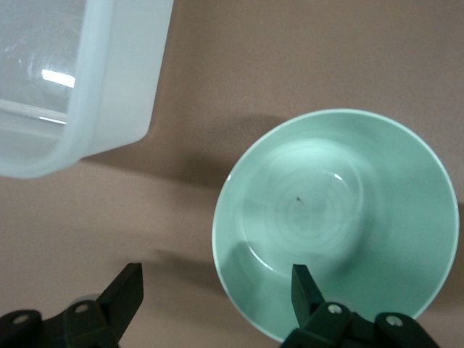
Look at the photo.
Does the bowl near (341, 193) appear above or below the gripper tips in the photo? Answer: The bowl near (341, 193) appears above the gripper tips in the photo.
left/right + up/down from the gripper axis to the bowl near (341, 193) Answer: Go 7.7 cm to the right and 5.0 cm up.
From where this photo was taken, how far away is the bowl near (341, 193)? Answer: The depth is 17.6 cm.
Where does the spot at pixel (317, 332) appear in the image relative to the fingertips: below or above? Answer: The spot at pixel (317, 332) appears below the fingertips in the image.
